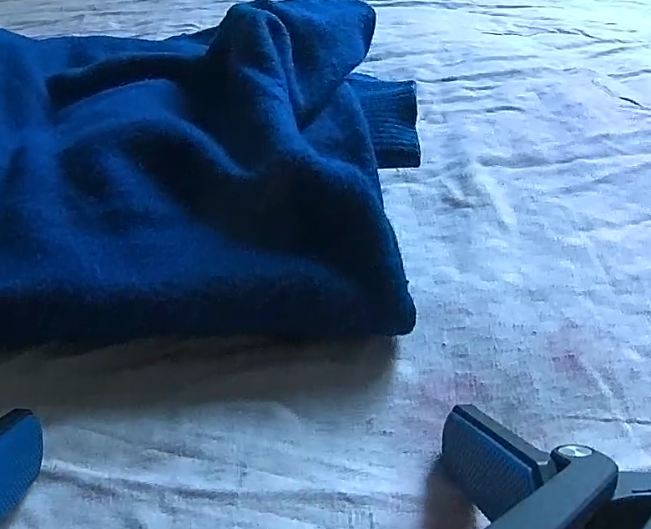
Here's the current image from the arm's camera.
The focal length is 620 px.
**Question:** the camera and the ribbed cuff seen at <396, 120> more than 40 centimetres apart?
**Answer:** No

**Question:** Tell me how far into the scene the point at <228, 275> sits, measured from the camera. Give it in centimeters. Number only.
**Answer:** 16.9

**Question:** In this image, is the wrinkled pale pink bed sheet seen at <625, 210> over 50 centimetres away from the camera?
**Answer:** No

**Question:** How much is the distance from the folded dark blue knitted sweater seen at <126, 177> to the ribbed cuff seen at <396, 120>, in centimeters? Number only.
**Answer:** 10.2

